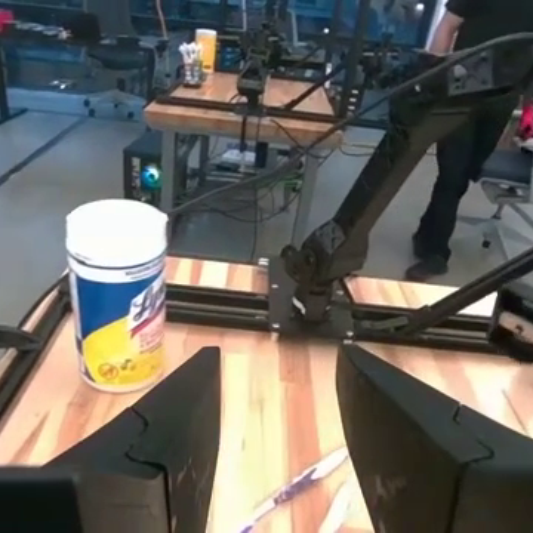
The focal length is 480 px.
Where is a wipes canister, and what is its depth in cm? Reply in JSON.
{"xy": [116, 234], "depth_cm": 49.1}
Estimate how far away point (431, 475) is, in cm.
6.5
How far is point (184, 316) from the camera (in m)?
0.715
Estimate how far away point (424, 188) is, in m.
3.829
